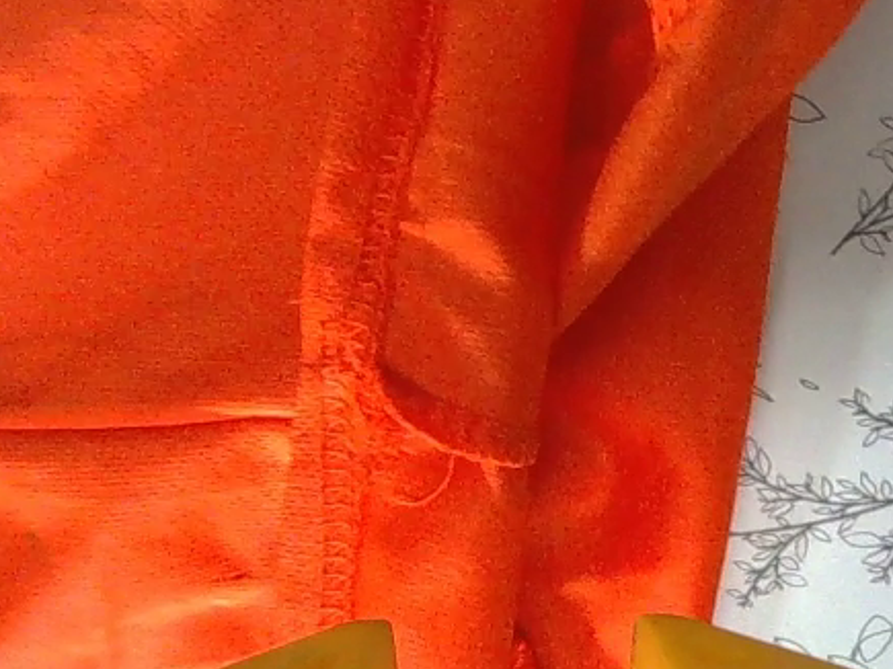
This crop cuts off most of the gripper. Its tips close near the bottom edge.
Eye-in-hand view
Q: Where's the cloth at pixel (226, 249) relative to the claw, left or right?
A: Pretty sure it's left.
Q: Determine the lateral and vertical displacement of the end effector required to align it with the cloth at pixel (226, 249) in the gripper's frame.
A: It's 5.3 centimeters to the left and 2.5 centimeters up in the gripper's frame.
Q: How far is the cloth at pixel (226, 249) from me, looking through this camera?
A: It's 15.2 centimeters away.
